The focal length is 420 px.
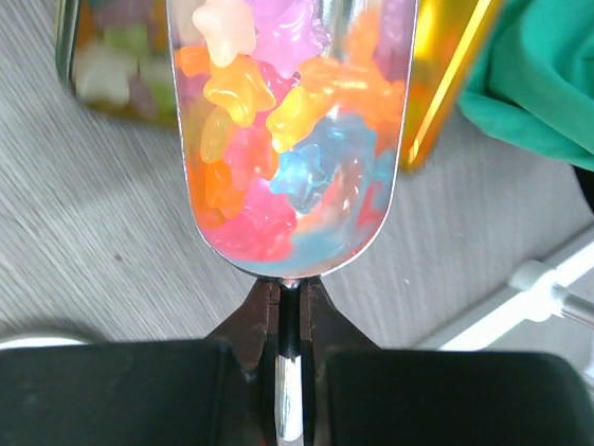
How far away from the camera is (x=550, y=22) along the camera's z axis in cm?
23.1

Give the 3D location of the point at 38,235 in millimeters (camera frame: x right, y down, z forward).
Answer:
(-114, 6, 182)

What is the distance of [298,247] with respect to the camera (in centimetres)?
11.3

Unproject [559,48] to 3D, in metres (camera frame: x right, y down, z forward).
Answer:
(0.145, -0.097, 0.228)

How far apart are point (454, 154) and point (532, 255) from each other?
18.8 cm

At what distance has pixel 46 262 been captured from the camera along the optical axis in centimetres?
18.7

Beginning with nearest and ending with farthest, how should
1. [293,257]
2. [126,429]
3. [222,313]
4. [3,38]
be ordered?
[126,429]
[293,257]
[3,38]
[222,313]

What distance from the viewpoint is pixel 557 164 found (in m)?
0.39

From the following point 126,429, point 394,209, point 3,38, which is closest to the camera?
point 126,429

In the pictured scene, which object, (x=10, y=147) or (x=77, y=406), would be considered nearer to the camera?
(x=77, y=406)

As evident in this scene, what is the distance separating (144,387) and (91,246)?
0.18 metres

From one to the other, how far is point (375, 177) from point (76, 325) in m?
0.17

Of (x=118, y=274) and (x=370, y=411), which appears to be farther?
(x=118, y=274)

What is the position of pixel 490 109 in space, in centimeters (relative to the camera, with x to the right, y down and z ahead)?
(12.1, -7.1, 25.8)

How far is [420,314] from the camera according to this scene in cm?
35.0

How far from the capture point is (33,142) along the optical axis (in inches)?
6.72

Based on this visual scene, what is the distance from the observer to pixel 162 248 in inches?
8.41

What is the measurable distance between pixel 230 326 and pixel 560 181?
1.385 ft

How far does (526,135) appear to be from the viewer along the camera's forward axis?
24.1 centimetres

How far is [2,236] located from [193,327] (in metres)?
0.11

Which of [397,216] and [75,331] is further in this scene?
[397,216]

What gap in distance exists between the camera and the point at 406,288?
329mm
